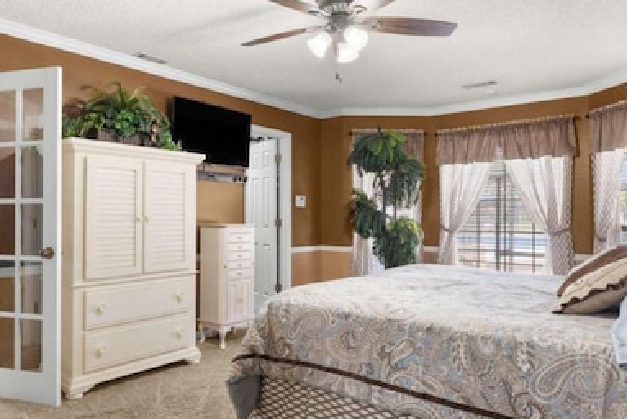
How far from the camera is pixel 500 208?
18.0 feet

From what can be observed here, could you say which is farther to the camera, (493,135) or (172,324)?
(493,135)

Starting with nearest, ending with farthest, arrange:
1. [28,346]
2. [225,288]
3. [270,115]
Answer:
[28,346] → [225,288] → [270,115]

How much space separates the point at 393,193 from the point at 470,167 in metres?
1.06

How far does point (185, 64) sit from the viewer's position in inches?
158

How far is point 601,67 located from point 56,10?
4.35 m

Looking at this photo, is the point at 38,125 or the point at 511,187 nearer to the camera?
the point at 38,125

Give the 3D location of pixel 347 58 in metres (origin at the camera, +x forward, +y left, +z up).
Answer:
(2.80, -0.19, 0.88)

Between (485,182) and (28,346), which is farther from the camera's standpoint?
(485,182)

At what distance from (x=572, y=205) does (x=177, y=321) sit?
4.01 metres

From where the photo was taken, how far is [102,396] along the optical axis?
2.92 m

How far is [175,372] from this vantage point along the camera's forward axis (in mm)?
3446

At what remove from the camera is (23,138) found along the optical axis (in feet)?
9.34

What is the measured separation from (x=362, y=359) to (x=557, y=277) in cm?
182

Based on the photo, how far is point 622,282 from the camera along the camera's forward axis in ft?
6.62

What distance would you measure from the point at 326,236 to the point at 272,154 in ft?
3.98

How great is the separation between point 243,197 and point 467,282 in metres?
2.99

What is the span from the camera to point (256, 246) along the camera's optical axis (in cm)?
566

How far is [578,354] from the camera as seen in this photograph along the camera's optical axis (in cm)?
164

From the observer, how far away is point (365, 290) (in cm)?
255

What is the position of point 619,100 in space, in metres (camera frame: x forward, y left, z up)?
(4.63, -2.76, 0.99)

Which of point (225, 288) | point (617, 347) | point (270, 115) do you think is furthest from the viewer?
point (270, 115)

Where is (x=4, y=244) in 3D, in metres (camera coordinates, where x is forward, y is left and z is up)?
(2.82, 1.98, -0.22)
